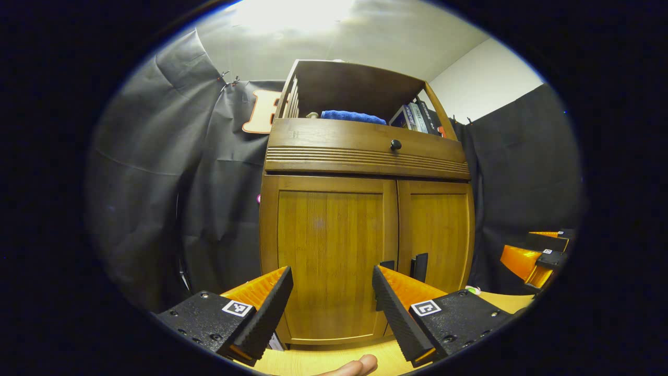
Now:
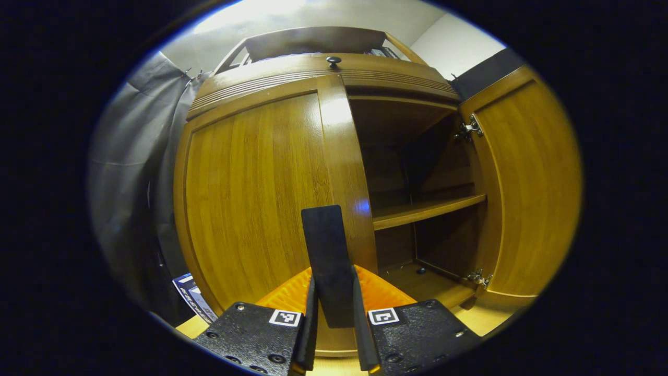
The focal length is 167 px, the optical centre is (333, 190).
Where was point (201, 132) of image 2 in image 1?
[291, 195]
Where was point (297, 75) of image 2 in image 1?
[365, 154]
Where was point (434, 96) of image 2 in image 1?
[454, 179]
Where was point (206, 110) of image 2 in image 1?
[292, 172]
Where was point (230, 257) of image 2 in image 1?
[311, 286]
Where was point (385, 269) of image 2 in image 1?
hidden
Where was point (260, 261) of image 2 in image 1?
[334, 288]
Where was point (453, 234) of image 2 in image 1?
hidden
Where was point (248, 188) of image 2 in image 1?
[335, 246]
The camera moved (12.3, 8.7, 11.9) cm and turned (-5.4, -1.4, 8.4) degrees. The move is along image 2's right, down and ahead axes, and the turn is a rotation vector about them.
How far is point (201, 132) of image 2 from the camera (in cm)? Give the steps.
Match in image 1: (291, 195)
Lens distortion: too large to triangulate
Estimated depth ≈ 17.7 cm
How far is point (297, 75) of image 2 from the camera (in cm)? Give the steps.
Match in image 1: (365, 154)
Lens distortion: too large to triangulate
Estimated depth ≈ 20.4 cm
